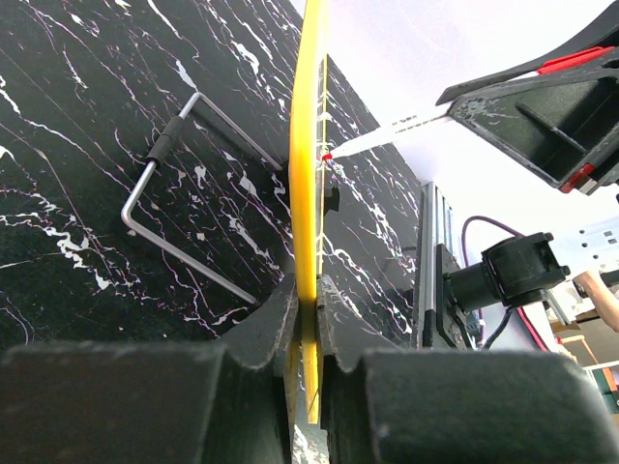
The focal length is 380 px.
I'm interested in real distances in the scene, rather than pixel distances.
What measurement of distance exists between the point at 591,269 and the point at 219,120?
466 mm

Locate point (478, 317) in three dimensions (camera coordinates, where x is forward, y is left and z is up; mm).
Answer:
(619, -276, -136)

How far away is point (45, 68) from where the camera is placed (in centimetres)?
22.3

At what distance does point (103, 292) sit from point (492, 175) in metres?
0.76

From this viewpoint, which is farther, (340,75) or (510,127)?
(340,75)

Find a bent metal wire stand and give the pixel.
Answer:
(191,262)

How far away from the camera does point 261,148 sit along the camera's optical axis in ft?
1.19

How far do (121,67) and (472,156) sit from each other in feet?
2.18

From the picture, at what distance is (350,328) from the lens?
0.09 metres

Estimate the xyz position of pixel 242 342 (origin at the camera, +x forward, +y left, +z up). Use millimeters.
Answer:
(83, 15, -24)

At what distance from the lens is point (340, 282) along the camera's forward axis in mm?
367

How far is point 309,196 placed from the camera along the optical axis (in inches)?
3.62

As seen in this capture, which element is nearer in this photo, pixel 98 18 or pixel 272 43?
pixel 98 18

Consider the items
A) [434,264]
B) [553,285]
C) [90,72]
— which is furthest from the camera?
[434,264]

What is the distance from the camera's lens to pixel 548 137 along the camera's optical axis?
217mm

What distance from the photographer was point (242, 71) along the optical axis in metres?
0.40

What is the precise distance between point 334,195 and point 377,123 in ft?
1.20

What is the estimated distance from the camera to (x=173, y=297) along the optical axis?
0.22 metres
